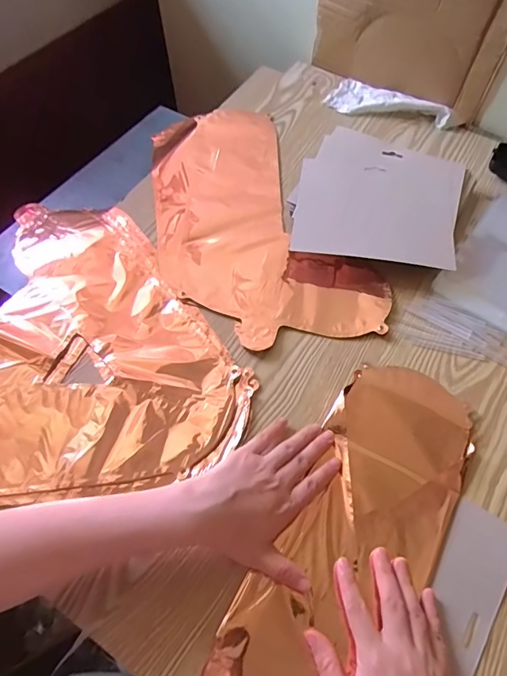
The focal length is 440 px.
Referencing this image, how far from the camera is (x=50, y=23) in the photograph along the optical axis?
102.0cm

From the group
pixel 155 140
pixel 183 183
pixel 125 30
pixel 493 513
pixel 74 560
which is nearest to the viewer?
pixel 74 560

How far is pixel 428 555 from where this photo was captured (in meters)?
0.39

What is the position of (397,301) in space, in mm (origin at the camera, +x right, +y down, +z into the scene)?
(169, -42, 521)

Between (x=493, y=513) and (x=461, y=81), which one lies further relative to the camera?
(x=461, y=81)

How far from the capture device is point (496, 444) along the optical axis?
0.44 m

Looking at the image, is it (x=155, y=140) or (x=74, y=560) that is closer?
(x=74, y=560)

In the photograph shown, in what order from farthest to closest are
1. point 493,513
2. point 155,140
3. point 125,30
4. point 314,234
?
point 125,30, point 155,140, point 314,234, point 493,513

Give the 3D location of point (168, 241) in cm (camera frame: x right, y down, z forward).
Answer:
(-10.9, -12.4, 57.3)

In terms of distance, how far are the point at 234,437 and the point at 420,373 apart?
8.18 inches

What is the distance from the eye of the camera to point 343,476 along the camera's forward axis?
16.50 inches

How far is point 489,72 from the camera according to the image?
0.63 m

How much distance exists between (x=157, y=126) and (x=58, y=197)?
21.9cm

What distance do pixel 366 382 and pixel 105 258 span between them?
0.34m

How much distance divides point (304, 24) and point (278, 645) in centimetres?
105.8

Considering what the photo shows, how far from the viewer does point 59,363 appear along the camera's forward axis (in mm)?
484

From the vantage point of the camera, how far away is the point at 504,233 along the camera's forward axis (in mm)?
568

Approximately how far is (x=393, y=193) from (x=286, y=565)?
0.46 m

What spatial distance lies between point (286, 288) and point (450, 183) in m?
0.26

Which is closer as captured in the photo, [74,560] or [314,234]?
[74,560]

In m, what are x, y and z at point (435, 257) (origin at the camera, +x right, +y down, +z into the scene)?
(0.219, -0.097, 0.536)

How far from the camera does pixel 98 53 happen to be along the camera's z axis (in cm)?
93.8

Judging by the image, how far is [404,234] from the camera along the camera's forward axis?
55.4cm
